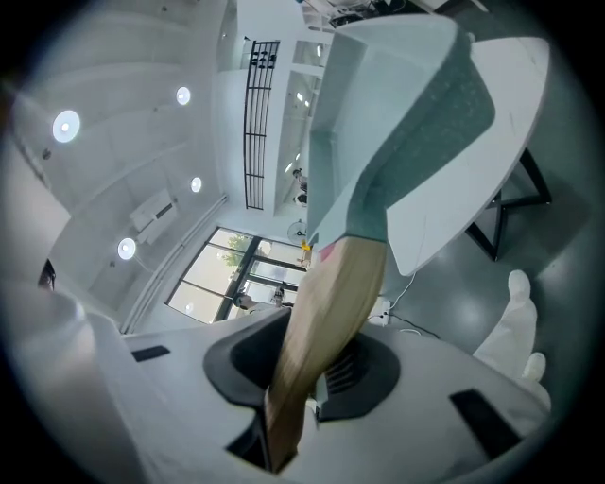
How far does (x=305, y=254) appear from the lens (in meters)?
5.092

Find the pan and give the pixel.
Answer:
(397,124)

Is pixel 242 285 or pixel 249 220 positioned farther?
pixel 249 220

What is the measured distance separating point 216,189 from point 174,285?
4144 mm

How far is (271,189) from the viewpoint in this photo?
17.866ft

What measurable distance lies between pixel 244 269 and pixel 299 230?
2.351 meters

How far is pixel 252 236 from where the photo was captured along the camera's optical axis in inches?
215.75

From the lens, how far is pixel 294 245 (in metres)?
5.578

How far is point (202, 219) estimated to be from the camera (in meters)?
4.723

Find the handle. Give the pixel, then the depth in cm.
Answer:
[326, 321], 5.8 cm

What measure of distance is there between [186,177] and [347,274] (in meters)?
5.961

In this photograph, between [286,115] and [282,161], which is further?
[282,161]

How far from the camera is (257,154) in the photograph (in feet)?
15.045

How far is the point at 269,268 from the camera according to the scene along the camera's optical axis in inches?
190.61

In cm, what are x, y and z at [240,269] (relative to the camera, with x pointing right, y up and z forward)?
(-210.5, -102.6, 452.9)

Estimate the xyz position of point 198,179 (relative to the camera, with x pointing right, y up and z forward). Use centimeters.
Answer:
(-371.6, 216.4, 421.0)

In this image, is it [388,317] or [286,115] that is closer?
[388,317]

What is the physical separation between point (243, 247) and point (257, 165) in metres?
3.119

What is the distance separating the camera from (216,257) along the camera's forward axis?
463.3 centimetres
